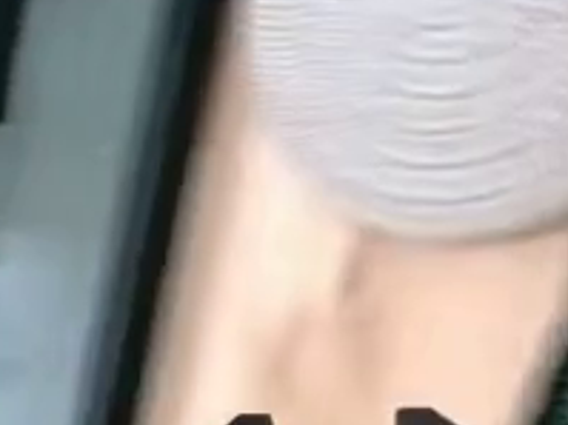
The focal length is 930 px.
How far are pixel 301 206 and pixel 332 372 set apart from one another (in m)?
0.056

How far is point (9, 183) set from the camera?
246.0cm

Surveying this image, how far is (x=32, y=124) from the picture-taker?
237.6cm

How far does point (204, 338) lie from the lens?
0.345 metres

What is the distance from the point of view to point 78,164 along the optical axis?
7.172 feet

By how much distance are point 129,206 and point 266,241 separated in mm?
71

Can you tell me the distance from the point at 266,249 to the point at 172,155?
0.061 metres

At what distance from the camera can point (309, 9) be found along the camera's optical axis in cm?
30.5

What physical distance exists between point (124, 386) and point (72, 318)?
1869mm

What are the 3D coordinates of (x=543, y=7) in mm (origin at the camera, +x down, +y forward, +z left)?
(-50, 234, -63)

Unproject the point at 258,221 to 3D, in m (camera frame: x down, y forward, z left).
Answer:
(0.004, 0.325, 0.009)

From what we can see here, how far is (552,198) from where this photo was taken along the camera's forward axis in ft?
0.744

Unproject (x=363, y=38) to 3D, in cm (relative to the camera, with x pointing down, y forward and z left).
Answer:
(-5.1, 28.3, -2.4)

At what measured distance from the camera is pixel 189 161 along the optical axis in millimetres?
357

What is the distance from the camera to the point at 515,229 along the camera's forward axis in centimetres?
23.4

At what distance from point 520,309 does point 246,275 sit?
11.7cm

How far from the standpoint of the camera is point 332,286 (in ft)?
0.961
